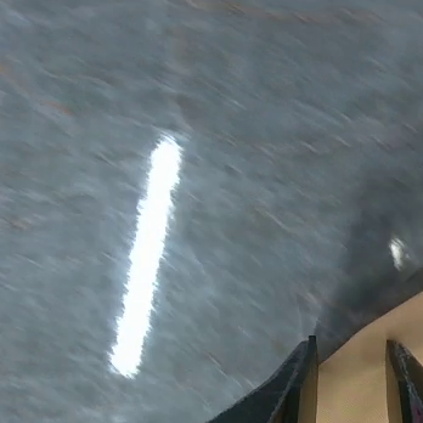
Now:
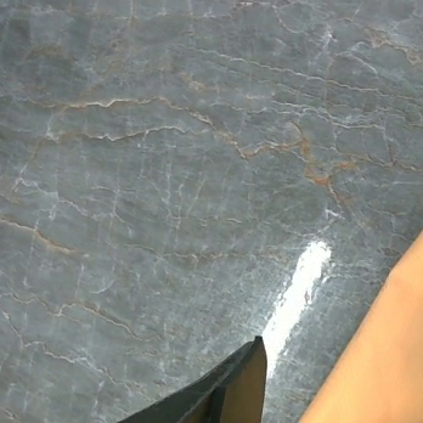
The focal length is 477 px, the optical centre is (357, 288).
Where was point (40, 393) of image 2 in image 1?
out of view
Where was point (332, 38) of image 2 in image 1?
out of view
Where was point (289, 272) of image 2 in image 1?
out of view
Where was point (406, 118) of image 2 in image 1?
out of view
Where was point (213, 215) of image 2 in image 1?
out of view
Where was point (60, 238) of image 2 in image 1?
out of view
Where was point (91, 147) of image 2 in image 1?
out of view
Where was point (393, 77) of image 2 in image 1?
out of view
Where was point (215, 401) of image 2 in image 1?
on the gripper
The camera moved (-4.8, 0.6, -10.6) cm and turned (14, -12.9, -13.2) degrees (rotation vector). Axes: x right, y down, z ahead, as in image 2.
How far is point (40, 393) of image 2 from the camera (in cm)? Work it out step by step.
In image 1: out of view, so can't triangulate
Depth ≈ 30.3 cm
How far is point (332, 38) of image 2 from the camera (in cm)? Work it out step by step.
In image 1: out of view, so can't triangulate
Depth ≈ 27.0 cm
